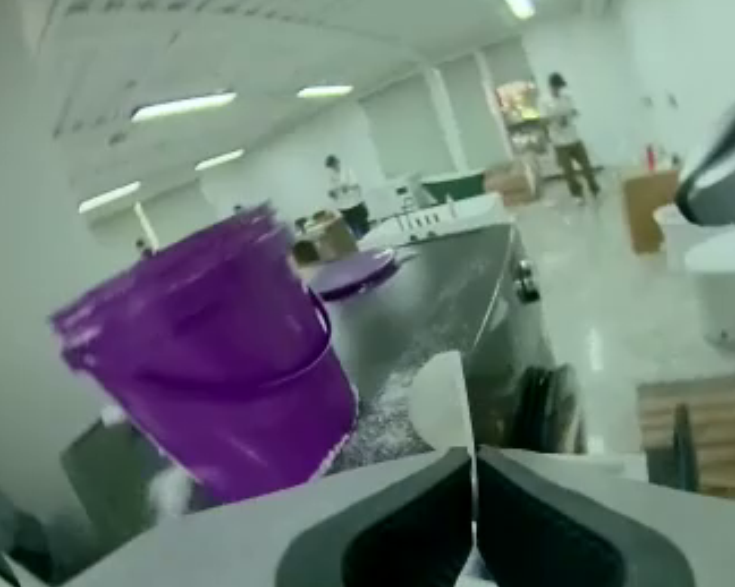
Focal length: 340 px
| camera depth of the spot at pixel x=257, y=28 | 2.74 m |
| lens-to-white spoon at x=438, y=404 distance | 0.14 m |
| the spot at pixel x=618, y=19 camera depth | 2.87 m |
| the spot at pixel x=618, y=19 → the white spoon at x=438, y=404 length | 5.45 m |
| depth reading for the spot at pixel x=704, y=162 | 0.11 m |
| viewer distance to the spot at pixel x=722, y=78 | 1.24 m |
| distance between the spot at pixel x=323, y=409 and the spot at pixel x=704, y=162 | 0.27 m |
